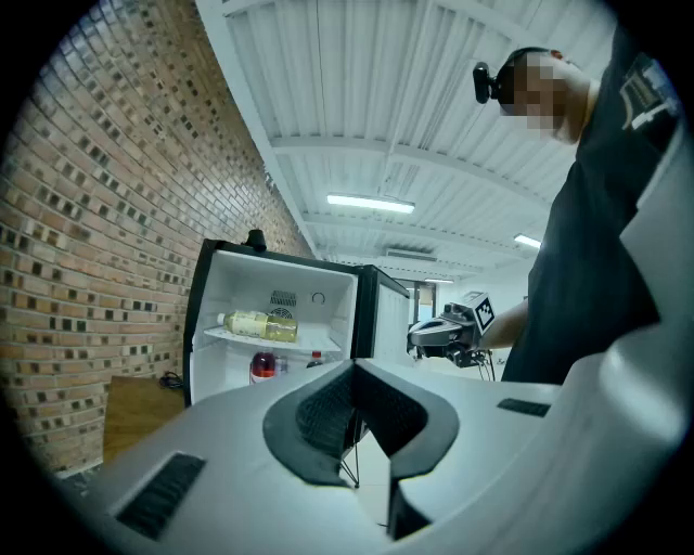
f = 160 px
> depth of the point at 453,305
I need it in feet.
1.1
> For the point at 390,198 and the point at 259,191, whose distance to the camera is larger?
point at 390,198
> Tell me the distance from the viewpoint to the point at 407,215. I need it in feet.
9.7
